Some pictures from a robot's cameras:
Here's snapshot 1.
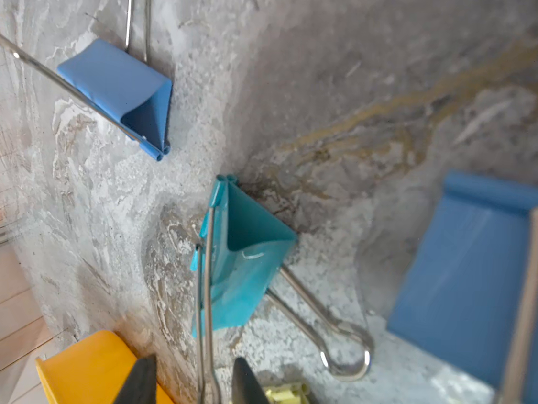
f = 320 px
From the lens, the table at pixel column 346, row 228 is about 98 mm away.
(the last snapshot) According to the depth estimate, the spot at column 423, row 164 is 80 mm from the camera.
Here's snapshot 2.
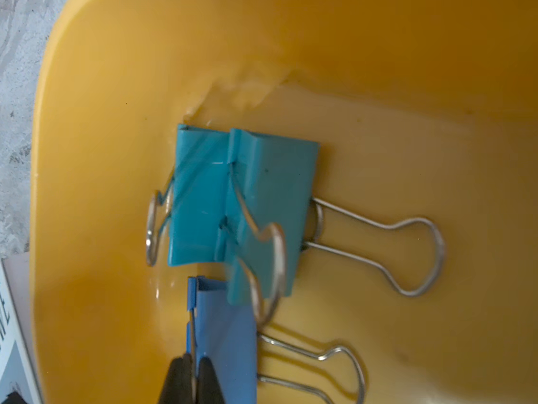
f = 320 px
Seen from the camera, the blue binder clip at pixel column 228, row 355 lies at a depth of 120 mm.
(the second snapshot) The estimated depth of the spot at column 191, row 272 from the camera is 151 mm.
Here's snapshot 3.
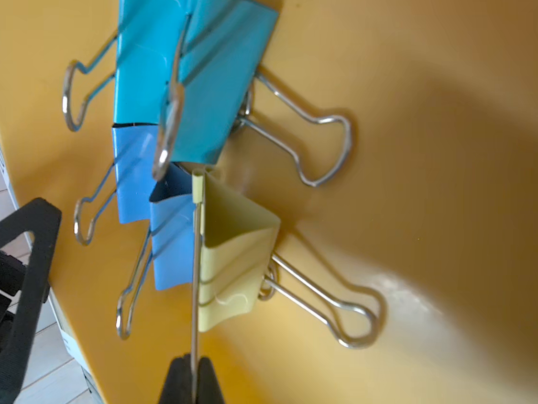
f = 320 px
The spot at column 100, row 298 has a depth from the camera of 145 mm.
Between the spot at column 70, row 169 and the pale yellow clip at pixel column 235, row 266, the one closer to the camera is the pale yellow clip at pixel column 235, row 266.
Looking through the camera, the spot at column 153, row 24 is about 107 mm away.
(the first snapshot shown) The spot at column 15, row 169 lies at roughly 340 mm from the camera.
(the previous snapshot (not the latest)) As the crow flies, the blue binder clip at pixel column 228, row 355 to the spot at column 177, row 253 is 40 mm.
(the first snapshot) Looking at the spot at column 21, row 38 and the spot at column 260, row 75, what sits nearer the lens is the spot at column 260, row 75.
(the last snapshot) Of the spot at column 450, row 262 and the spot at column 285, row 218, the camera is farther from the spot at column 285, row 218.
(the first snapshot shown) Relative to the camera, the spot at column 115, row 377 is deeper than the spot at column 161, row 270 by 51 mm.
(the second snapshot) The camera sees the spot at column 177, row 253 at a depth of 125 mm.
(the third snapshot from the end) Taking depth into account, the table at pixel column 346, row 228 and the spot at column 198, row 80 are 67 mm apart.
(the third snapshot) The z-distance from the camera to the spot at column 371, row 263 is 104 mm.
